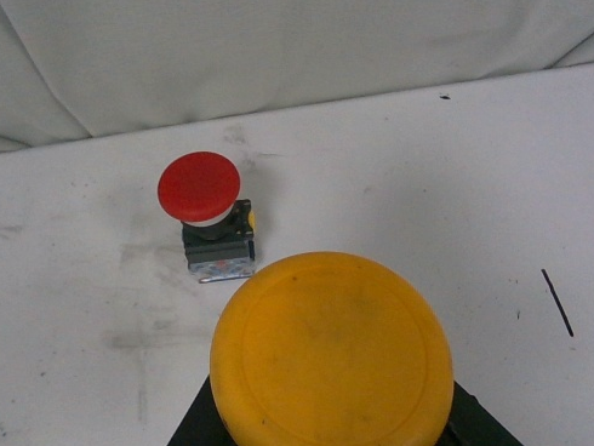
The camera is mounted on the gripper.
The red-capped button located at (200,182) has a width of 0.036 m.
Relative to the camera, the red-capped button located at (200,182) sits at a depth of 0.215 m.
